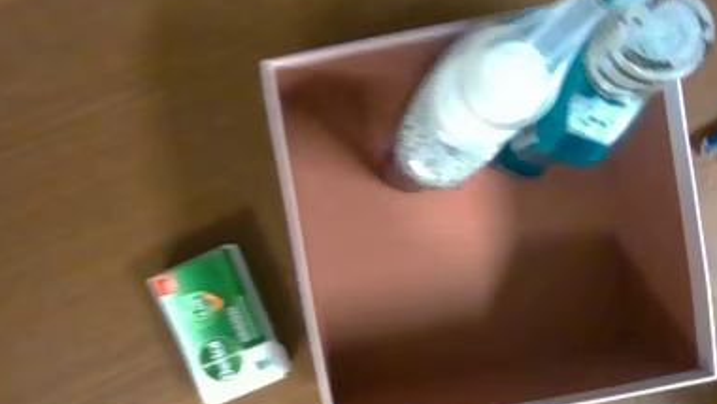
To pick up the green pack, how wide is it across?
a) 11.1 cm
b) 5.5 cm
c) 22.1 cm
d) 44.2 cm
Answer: b)
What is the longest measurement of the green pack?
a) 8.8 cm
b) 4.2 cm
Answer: a)
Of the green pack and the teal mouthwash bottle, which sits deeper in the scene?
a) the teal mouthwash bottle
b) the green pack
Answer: b)
